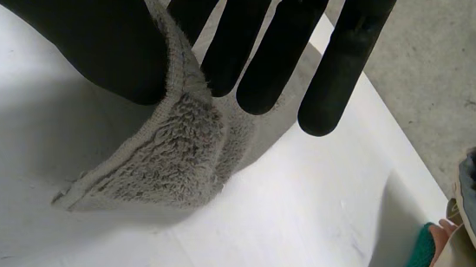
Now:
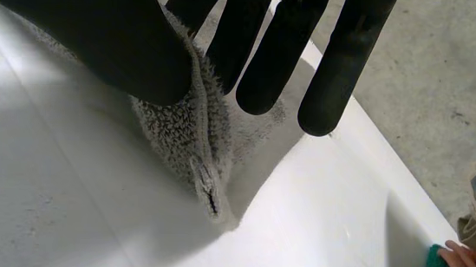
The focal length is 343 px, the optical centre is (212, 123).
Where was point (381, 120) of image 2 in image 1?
[395, 104]
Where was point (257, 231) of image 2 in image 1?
[259, 191]
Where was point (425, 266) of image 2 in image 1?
[415, 239]
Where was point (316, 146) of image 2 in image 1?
hidden
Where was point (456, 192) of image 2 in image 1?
hidden
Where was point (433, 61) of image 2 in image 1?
[451, 50]
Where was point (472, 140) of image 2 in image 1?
out of view
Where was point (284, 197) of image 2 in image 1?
[286, 166]
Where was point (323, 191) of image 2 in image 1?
[324, 165]
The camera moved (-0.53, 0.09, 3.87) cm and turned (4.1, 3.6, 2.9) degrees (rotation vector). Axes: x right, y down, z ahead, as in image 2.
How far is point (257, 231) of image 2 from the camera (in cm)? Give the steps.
Match in image 1: (259, 191)
Lens distortion: small
Corrected for the turn = (259, 191) rotated by (-4.1, -3.6, -2.9) degrees = (242, 214)
Parallax in y = 214 - 231 = -17 px
Pixels from centre = 214 - 123 = 91 px
Depth = (focal length · move down - pixels from centre · move ahead) / parallax = (343 · 0.09 - 91 · 3.87) / (-17) = (30.87 - 352.17) / (-17) = -321.3 / (-17) = 18.9 cm
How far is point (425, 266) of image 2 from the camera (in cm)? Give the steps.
Match in image 1: (415, 239)
Lens distortion: small
Corrected for the turn = (415, 239) rotated by (-4.1, -3.6, -2.9) degrees = (398, 252)
Parallax in x = 398 - 425 = -27 px
Pixels from centre = 398 - 212 = 186 px
Depth = (focal length · move right - pixels from centre · move ahead) / parallax = (343 · (-0.53) - 186 · 3.87) / (-27) = (-181.79 - 719.82) / (-27) = -901.61 / (-27) = 33.4 cm
